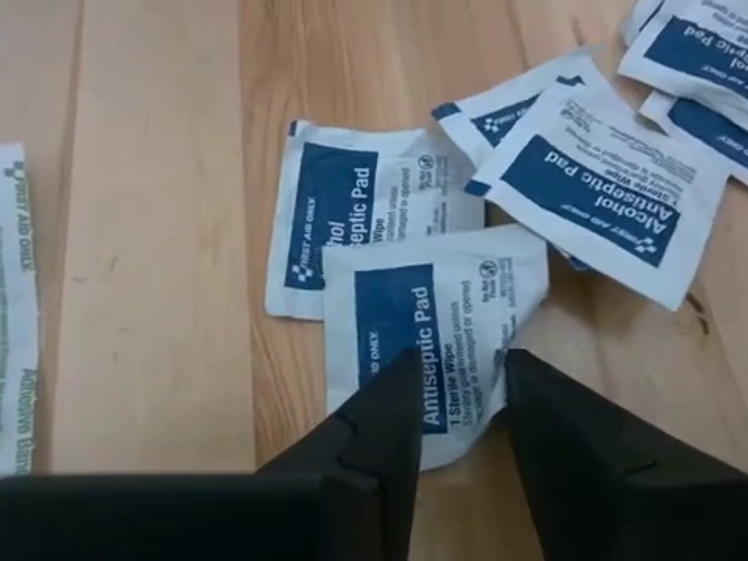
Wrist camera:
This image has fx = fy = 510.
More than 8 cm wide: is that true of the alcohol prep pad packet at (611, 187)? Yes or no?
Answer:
no
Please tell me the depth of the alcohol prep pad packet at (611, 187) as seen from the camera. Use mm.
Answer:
around 106 mm
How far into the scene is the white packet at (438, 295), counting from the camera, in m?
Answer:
around 0.101 m
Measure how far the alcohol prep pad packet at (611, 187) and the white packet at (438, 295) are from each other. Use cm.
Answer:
around 4.3 cm
